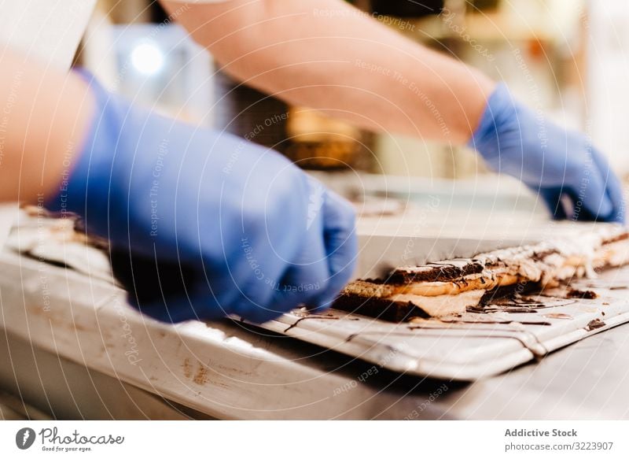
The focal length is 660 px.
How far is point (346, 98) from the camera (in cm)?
38.4
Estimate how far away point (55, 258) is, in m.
0.360
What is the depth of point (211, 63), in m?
0.381
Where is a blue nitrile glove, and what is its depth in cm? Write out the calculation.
Pixel: (205, 218)
Edge pixels: (75, 161), (347, 279)
Apparent span = sqrt((347 - 75)^2 + (279 - 161)^2) = 296 px
Actual span: about 15.0 cm
Depth = focal length * actual span / apparent span = 660 * 15.0 / 296 = 33.4 cm
